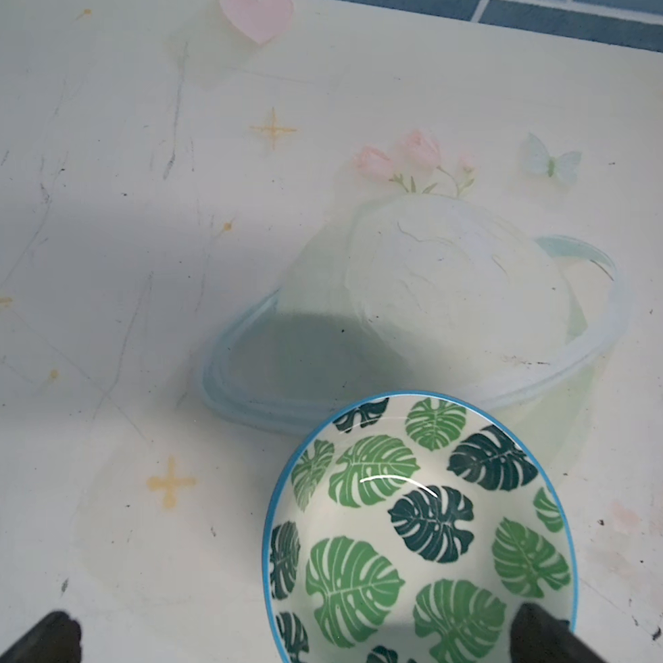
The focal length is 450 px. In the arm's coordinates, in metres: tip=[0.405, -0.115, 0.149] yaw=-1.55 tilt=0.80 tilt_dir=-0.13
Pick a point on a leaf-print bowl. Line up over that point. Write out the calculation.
Leaf-print bowl: at (417, 528)
Going straight down, the gripper lands at: (266, 566)
Offset right in the image: about 0.077 m
Offset up in the image: about 0.009 m
Image right, in the arm's axes = (cos(yaw), sin(yaw)) = (cos(-1.55), sin(-1.55)) = (0.021, -1.000)
Image up, in the arm's axes = (-sin(yaw), cos(yaw)) = (1.000, 0.021)
Move = offset right * image right + offset up * image up = 0.077 * (0.021, -1.000) + 0.009 * (1.000, 0.021) = (0.011, -0.077) m
New position = tip + move = (0.405, -0.115) + (0.011, -0.077) = (0.416, -0.192) m
Distance to move = sqrt(0.011^2 + (-0.077)^2) = 0.078 m
Lined up before moving (within 0.02 m)? 0.078 >= 0.02, so no
